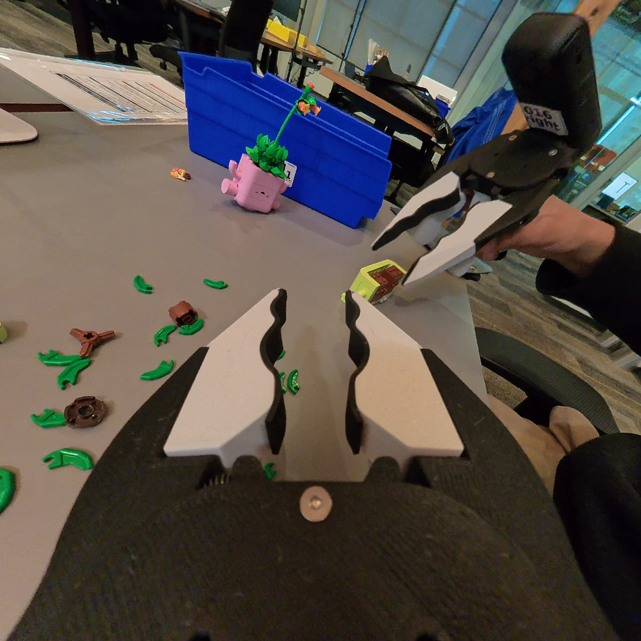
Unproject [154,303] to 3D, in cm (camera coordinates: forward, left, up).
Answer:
(19.9, 12.3, 1.3)

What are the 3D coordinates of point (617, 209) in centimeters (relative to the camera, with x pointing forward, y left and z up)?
(364.1, -402.5, 150.7)

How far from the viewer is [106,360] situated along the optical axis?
16.0 centimetres

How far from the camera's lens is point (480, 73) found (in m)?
4.608

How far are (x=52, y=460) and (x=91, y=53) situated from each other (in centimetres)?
263.7

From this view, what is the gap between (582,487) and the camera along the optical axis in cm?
20.7

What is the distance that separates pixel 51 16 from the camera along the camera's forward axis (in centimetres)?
275.9

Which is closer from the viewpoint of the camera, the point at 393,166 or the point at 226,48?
the point at 226,48

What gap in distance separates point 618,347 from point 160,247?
349.1 centimetres

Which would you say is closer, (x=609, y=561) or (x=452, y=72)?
(x=609, y=561)

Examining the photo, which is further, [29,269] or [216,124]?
[216,124]

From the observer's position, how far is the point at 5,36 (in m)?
1.988

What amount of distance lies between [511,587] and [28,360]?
0.215 metres

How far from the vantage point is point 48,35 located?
2.353m

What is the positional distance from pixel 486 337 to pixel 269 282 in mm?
331

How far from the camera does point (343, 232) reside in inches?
15.60

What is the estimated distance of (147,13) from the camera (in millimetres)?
1728
